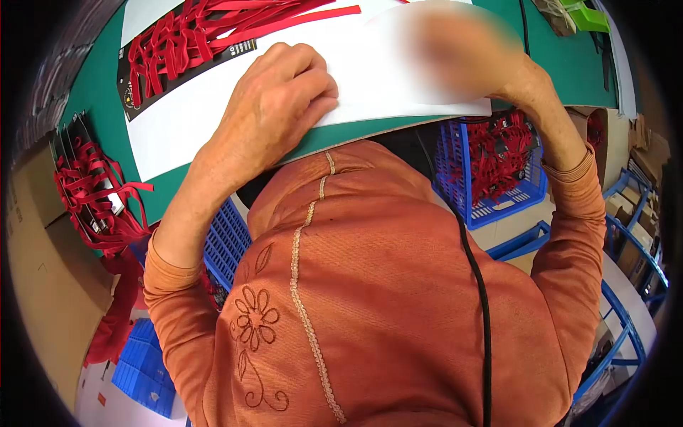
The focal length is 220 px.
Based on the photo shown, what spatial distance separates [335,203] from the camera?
21.2cm

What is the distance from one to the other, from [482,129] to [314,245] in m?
0.790

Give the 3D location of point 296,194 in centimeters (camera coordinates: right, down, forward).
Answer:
(-5.6, -2.5, 26.3)

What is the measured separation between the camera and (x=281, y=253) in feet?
0.576

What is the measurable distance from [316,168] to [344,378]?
25.6 centimetres

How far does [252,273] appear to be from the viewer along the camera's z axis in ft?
0.548

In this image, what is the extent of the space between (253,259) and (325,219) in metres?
0.076

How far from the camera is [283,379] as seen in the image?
118mm

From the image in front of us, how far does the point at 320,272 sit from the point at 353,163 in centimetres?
17.2

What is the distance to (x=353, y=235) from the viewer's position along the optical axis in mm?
175

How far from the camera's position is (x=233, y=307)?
0.167 metres

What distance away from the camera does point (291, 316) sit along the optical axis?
0.468 ft

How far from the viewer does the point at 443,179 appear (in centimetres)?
85.2

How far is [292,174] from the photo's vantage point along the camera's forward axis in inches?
12.29

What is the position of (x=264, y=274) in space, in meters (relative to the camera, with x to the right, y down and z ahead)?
(-0.062, 0.047, 0.163)

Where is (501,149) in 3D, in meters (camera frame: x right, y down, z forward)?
(0.591, -0.242, 0.633)
